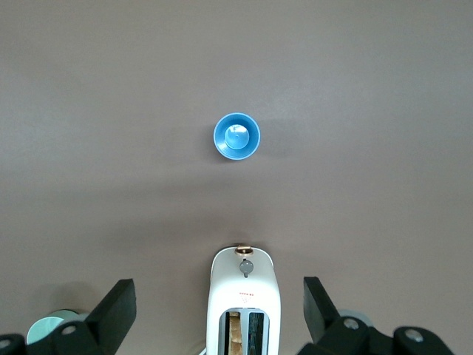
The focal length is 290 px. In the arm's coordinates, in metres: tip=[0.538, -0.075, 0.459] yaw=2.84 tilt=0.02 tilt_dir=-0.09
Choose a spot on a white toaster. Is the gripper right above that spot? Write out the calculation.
White toaster: at (244, 296)
Where the gripper would land: (236, 180)
Gap right in the picture ≈ 0.014 m
Gap up in the picture ≈ -0.184 m
Picture right, in the arm's axes = (cos(yaw), sin(yaw)) = (cos(2.84), sin(2.84)) = (-0.955, 0.297)
Picture up, in the arm's axes = (-sin(yaw), cos(yaw)) = (-0.297, -0.955)
Move = gap right × picture right + gap up × picture up = 0.014 × (-0.955, 0.297) + (-0.184) × (-0.297, -0.955) = (0.041, 0.180) m
Target = tip + move = (0.538, -0.075) + (0.041, 0.180) = (0.579, 0.105) m
Distance to move = √(0.041² + 0.180²) = 0.185 m
Lined up (within 0.02 m)? 0.185 ≥ 0.02, so no
